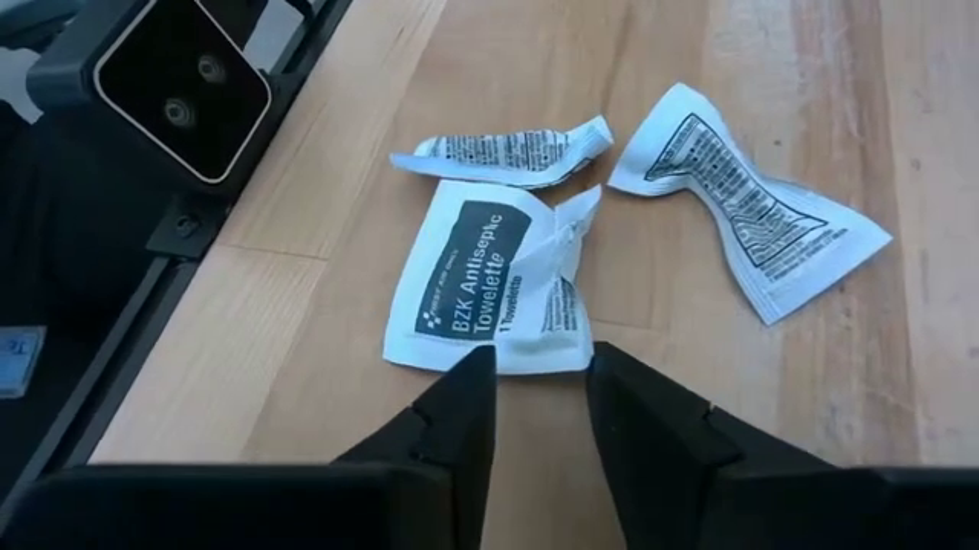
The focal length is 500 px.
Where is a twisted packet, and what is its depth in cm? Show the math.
Pixel: (747, 193)
Edges: (635, 130), (834, 283)
Size in pixels = √((834 - 635)² + (283 - 130)²) = 251 px
Actual size ≈ 5.8 cm
Distance = focal length × actual size / size in pixels = 500 × 5.8 / 251 = 11.6 cm
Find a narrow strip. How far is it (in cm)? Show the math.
Pixel: (505, 150)
Edges: (412, 172), (608, 147)
Size in pixels = √((608 - 412)² + (172 - 147)²) = 198 px
Actual size ≈ 5.5 cm
Distance = focal length × actual size / size in pixels = 500 × 5.5 / 198 = 13.9 cm
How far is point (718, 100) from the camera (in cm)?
14.0
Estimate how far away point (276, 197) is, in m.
0.160
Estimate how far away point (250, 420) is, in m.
0.125
